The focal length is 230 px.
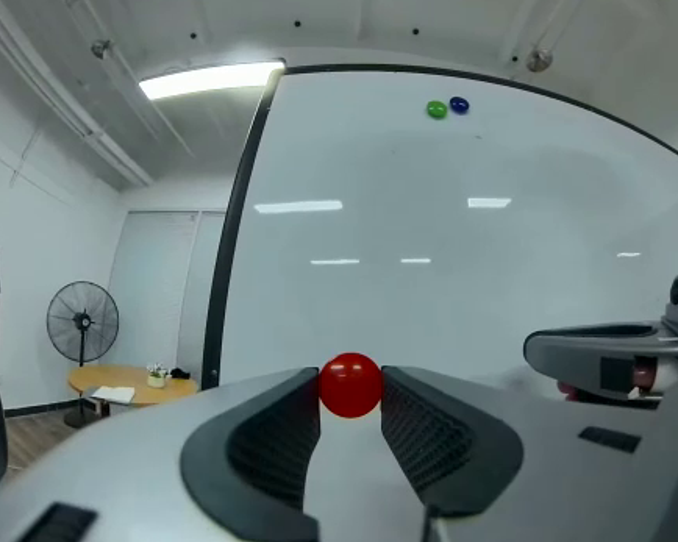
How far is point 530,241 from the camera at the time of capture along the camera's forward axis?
8.47 inches

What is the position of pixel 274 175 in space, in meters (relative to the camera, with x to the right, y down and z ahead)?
(-0.078, -0.112, 0.263)

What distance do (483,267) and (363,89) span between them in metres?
0.30

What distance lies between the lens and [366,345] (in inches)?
8.27

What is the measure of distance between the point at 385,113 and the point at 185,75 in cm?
191.4

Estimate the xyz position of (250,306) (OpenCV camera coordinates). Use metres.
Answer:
(-0.088, 0.036, 0.229)

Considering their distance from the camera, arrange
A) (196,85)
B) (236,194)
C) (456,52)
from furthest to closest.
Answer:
(456,52)
(196,85)
(236,194)

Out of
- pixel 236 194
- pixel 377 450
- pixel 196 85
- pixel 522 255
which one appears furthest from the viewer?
pixel 196 85

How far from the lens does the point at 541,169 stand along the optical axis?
23.4cm

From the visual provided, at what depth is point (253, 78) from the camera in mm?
1309

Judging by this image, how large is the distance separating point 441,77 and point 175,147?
3308 millimetres

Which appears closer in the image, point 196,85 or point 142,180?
point 196,85

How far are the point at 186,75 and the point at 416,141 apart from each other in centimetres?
196.8

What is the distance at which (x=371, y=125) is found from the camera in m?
0.27

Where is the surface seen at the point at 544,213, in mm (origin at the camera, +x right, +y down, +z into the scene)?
(248, -67, 220)

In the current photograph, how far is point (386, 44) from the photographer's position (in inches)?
62.84

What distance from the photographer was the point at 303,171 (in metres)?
0.26

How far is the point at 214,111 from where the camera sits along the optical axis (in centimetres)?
216.4

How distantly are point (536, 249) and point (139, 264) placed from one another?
305.8 cm

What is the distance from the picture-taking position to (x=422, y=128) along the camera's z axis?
262 mm

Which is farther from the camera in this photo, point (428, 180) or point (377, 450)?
point (428, 180)

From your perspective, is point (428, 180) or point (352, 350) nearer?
point (352, 350)

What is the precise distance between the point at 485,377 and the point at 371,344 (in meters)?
0.11
